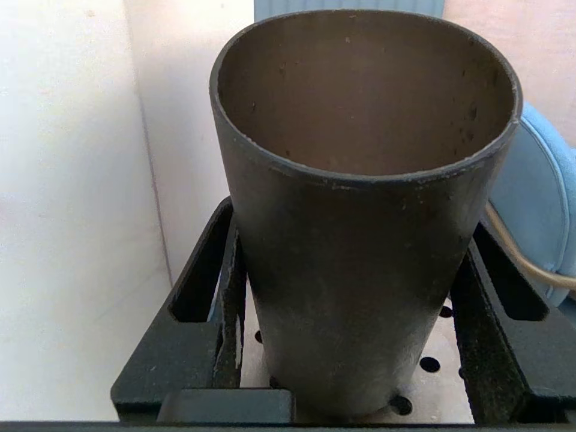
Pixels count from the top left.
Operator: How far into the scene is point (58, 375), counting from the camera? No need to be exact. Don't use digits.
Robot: Fourteen centimetres.
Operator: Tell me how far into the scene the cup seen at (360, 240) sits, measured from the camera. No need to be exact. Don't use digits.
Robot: Eight centimetres.
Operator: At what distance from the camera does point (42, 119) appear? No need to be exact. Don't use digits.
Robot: Ten centimetres.
